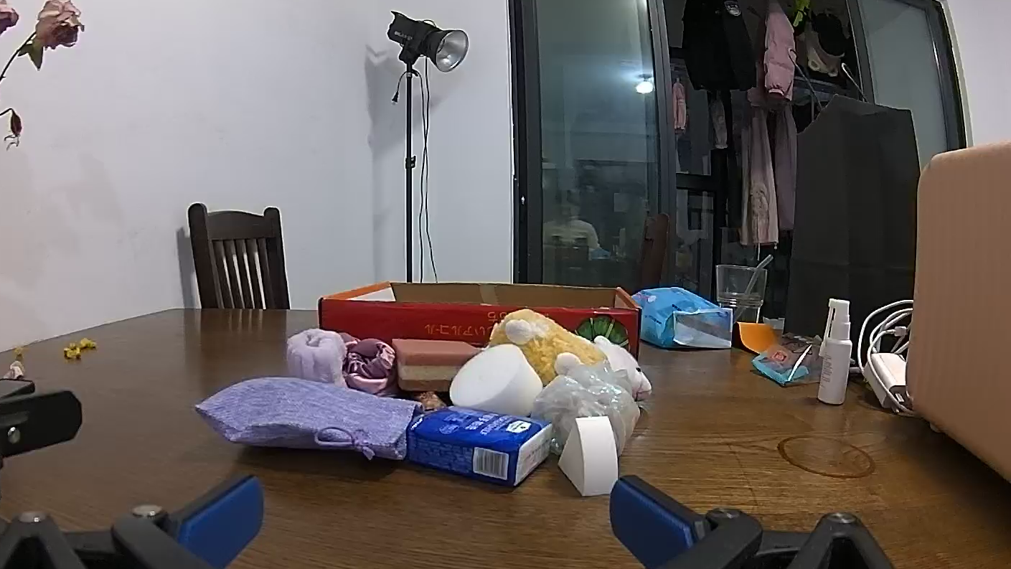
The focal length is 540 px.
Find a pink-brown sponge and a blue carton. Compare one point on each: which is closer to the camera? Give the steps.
Pink-brown sponge: pixel (434, 360), depth ≈ 41.5 cm
Blue carton: pixel (481, 446), depth ≈ 28.7 cm
Depths: 28.7 < 41.5
Answer: blue carton
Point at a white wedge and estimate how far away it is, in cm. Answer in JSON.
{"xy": [588, 453], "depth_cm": 27.0}
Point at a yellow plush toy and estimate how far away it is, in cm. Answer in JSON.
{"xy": [545, 339], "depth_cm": 38.3}
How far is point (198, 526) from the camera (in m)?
0.099
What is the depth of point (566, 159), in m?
2.075
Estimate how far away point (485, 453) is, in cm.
28.6
